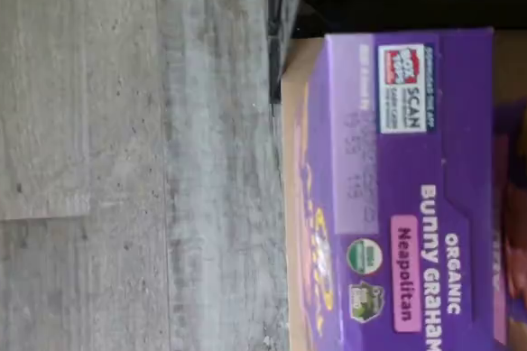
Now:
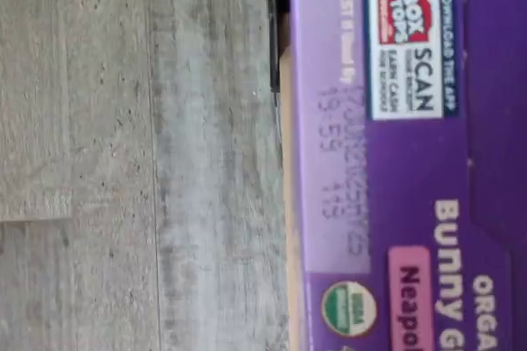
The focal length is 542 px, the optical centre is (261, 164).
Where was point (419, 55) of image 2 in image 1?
[410, 92]
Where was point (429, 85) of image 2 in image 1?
[417, 111]
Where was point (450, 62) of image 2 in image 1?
[431, 96]
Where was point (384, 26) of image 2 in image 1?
[389, 73]
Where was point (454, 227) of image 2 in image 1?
[433, 203]
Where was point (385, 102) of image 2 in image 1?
[389, 122]
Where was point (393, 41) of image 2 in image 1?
[394, 82]
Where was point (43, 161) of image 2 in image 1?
[65, 164]
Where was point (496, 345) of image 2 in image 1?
[461, 278]
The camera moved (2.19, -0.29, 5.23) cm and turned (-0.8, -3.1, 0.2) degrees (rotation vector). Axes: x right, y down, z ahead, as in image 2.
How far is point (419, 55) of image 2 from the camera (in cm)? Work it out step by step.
Match in image 1: (410, 92)
Lens distortion: small
With the camera's turn undone = (410, 92) rotated by (0.8, 3.1, -0.2) degrees = (442, 82)
Parallax in y = 82 − 55 = 27 px
Pixels from centre = 82 − 164 = -82 px
Depth = (focal length × move down − pixels from centre × move ahead) / parallax = (542 × (-0.29) − (-82) × 5.23) / 27 = (-157.18 − (-428.86)) / 27 = 271.68 / 27 = 10.1 cm
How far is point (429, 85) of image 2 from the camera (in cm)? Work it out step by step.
Match in image 1: (417, 111)
Lens distortion: small
With the camera's turn undone = (417, 111) rotated by (0.8, 3.1, -0.2) degrees = (449, 102)
Parallax in x = 449 − 429 = 20 px
Pixels from centre = 449 − 261 = 188 px
Depth = (focal length × move right − pixels from centre × move ahead) / parallax = (542 × 2.19 − 188 × 5.23) / 20 = (1186.98 − 983.24) / 20 = 203.74 / 20 = 10.2 cm
